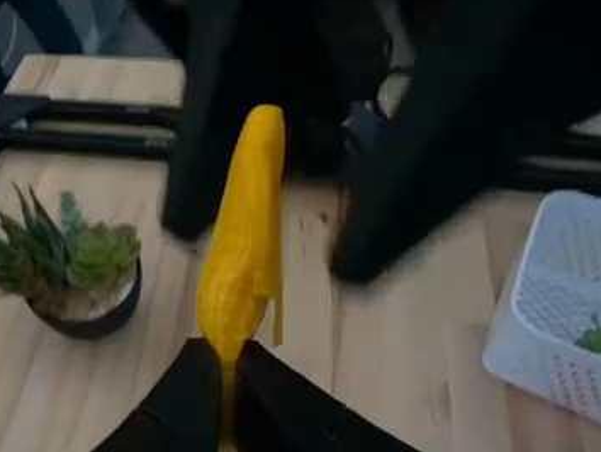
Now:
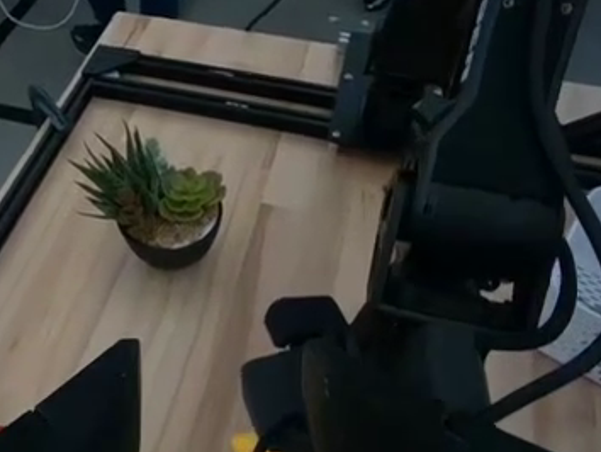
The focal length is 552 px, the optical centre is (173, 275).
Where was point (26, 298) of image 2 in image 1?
out of view
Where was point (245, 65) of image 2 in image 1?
[165, 98]
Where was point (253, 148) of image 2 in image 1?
hidden
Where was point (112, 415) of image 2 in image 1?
on the gripper
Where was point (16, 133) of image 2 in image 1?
out of view
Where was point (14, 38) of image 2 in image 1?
out of view
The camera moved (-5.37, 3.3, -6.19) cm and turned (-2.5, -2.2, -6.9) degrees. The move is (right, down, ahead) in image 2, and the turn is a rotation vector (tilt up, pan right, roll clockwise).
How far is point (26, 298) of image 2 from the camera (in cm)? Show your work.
Same point in image 1: out of view, so can't triangulate
Depth by eye ≈ 54.8 cm
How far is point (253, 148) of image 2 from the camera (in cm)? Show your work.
Same point in image 1: hidden, so can't triangulate
Depth by eye ≈ 64.9 cm
